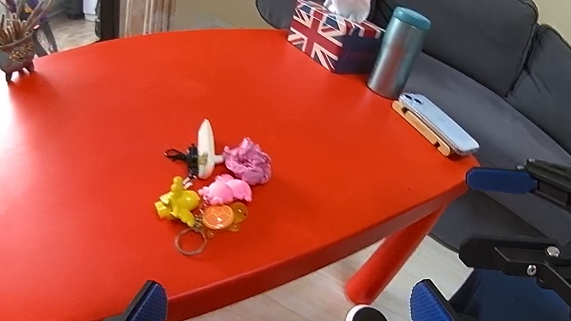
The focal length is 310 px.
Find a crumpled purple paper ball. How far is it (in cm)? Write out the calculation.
Location: (247, 160)
Edges: (232, 147), (267, 182)
Span in the image = √((267 − 232)² + (182 − 147)²) = 49 px
Physical span ≈ 4.5 cm
Distance from the camera = focal length × physical span / span in the image = 310 × 4.5 / 49 = 28.5 cm
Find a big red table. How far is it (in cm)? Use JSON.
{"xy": [88, 214], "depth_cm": 21.6}
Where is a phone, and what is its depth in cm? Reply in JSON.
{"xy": [439, 121], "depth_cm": 42.0}
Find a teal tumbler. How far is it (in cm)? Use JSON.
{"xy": [396, 53], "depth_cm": 43.0}
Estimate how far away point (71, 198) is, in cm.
22.2
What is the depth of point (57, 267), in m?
0.179
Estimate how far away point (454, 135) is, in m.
0.404
